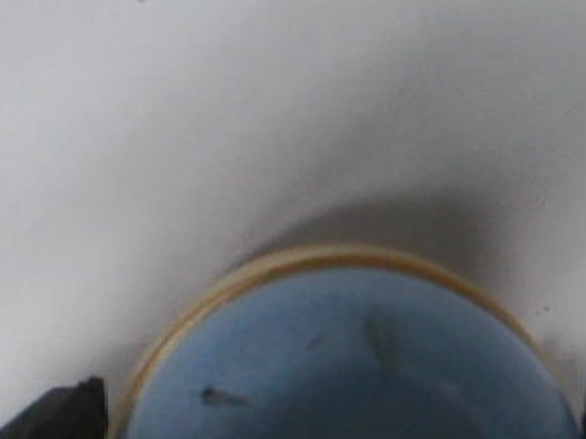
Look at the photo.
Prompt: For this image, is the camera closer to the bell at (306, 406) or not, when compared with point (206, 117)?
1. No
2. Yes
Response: 2

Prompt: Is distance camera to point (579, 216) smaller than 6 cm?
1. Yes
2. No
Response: 2

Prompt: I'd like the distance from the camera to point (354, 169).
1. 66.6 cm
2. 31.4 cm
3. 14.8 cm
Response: 3

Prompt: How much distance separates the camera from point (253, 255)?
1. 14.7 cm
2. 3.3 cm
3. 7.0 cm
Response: 1

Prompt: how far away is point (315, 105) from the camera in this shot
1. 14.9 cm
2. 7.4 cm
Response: 1

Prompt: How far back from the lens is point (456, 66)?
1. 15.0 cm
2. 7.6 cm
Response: 1

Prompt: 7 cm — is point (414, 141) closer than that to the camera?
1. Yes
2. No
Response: 2

